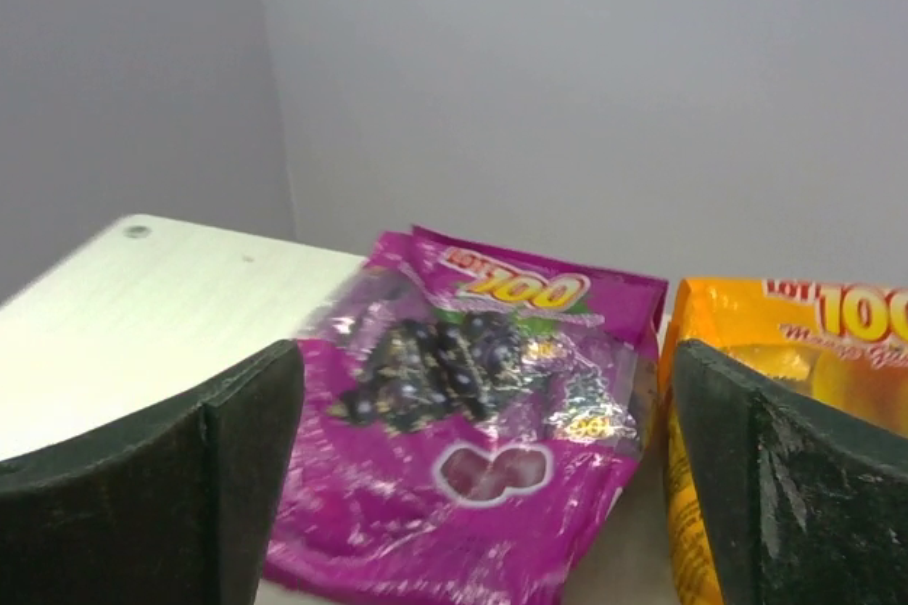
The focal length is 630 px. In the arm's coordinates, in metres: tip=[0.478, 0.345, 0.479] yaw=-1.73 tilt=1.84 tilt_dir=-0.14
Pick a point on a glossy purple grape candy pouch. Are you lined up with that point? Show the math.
Glossy purple grape candy pouch: pixel (480, 346)
Spot straight below the gripper: (478, 510)
Offset right in the image ~ -0.001 m
Offset up in the image ~ 0.069 m
Image right, in the arm's axes = (cos(yaw), sin(yaw)) = (cos(-1.73), sin(-1.73)) = (-0.159, -0.987)
Image up, in the arm's axes = (-sin(yaw), cos(yaw)) = (0.987, -0.159)
Move = offset right * image right + offset up * image up = -0.001 * (-0.159, -0.987) + 0.069 * (0.987, -0.159) = (0.068, -0.010) m
Target = tip + move = (0.478, 0.345) + (0.068, -0.010) = (0.546, 0.335) m
Distance to move = sqrt(0.068**2 + (-0.010)**2) = 0.069 m
Lined up (within 0.02 m)? 0.069 >= 0.02, so no
